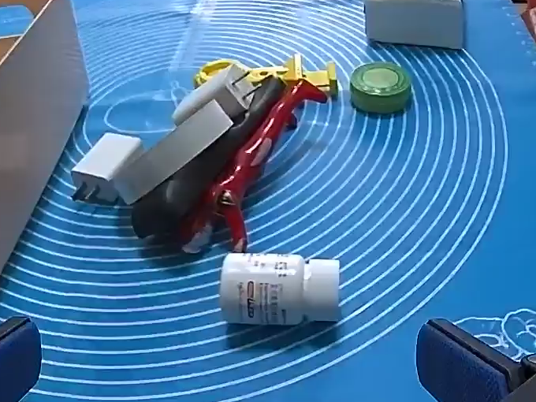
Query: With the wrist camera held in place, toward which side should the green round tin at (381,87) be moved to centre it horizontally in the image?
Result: Left
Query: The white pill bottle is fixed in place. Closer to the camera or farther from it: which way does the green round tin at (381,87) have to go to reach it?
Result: Closer
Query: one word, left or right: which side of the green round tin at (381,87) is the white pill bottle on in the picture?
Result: Left
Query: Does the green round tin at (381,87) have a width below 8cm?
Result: Yes
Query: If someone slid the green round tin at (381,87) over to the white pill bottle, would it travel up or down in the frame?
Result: Down
